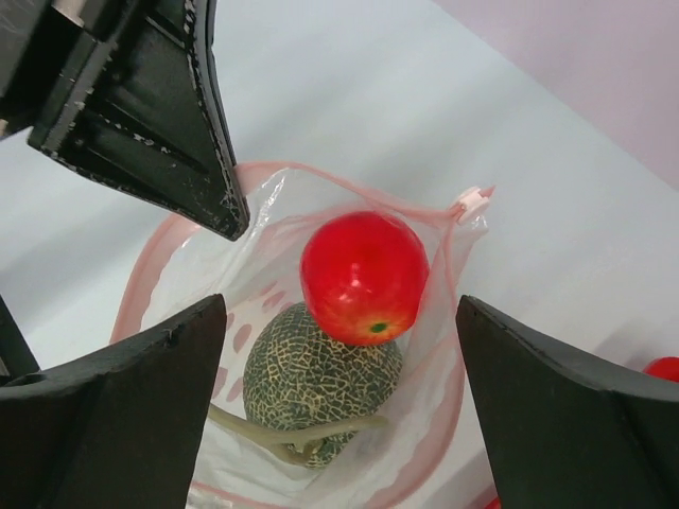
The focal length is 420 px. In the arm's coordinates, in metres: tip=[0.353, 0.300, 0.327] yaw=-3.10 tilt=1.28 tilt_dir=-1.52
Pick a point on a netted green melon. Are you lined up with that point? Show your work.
Netted green melon: at (318, 376)
Spot straight below the gripper: (346, 346)
Gap right in the image ≈ -0.017 m
Gap up in the image ≈ -0.017 m
Image right, in the arm's axes = (cos(yaw), sin(yaw)) = (cos(-3.10), sin(-3.10)) = (-0.999, -0.042)
Image up, in the arm's axes = (-sin(yaw), cos(yaw)) = (0.042, -0.999)
Move = gap right × image right + gap up × image up = -0.017 × (-0.999, -0.042) + (-0.017) × (0.042, -0.999) = (0.016, 0.018) m
New position = tip + move = (0.353, 0.300) + (0.016, 0.018) = (0.369, 0.318) m
Distance to move = √(0.016² + 0.018²) = 0.024 m
Lined up (within 0.02 m)? 0.024 ≥ 0.02, so no
